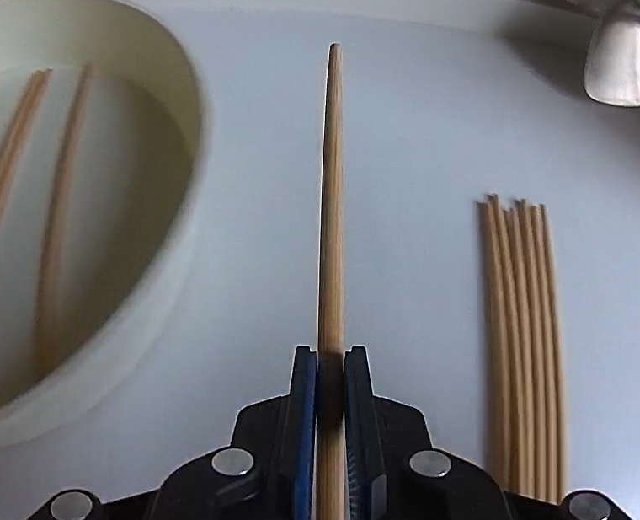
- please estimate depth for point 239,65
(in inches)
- 14.1 inches.
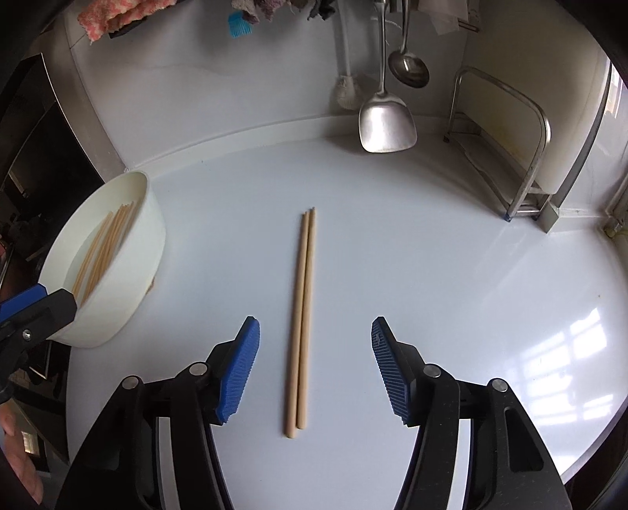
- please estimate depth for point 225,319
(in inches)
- 8.7 inches.
